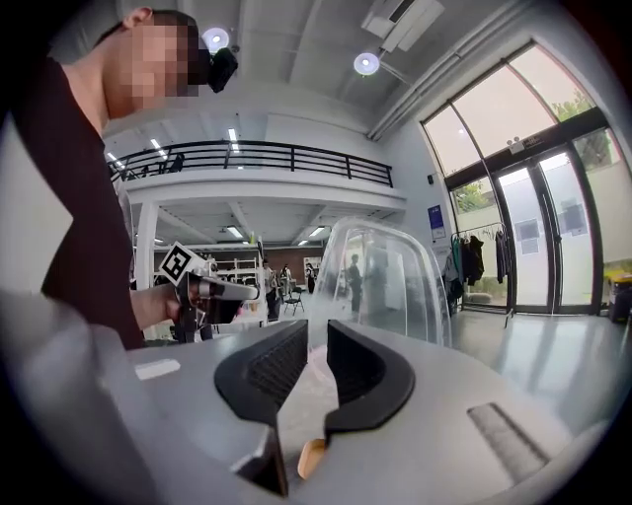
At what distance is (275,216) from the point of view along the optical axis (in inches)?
154.68

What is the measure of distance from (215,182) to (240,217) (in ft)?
4.322

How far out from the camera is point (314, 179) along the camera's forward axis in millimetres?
2529

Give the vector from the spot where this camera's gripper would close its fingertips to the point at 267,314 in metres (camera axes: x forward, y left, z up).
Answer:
(2.313, 0.909, -1.118)

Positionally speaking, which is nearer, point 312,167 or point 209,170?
point 209,170

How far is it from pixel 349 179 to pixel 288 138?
166.3 centimetres

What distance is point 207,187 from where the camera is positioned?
77.76 inches

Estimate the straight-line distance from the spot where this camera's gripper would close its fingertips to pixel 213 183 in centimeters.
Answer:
277.5

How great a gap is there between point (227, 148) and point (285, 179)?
148.9cm

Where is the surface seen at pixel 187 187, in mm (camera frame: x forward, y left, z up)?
(1853, 2146, 979)

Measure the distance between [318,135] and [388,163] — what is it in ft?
6.672

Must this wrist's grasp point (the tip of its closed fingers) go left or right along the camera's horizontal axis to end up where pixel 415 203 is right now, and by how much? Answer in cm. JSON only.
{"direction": "right", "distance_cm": 219.8}

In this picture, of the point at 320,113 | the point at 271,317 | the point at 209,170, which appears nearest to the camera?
the point at 209,170

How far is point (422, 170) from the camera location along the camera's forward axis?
8.801 feet

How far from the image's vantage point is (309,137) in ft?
9.990

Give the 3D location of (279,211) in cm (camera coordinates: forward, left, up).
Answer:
(365.3, 99.3, 92.6)

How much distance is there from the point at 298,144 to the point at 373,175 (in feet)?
6.333

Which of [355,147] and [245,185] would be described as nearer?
[245,185]

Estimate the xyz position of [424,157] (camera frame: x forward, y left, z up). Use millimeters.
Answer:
(2569, -2308, 1996)

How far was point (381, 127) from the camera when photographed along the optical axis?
3229 millimetres

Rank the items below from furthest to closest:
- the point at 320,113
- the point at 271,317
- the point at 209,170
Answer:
the point at 320,113
the point at 271,317
the point at 209,170

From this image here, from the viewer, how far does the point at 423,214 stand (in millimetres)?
2809

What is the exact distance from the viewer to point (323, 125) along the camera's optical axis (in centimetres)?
323.4

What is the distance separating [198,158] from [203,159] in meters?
0.101

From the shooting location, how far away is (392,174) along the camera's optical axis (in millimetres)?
3515

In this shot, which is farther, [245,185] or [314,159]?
[314,159]

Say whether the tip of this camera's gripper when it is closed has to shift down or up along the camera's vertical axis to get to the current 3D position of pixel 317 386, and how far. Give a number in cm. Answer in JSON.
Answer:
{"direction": "down", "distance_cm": 45.1}
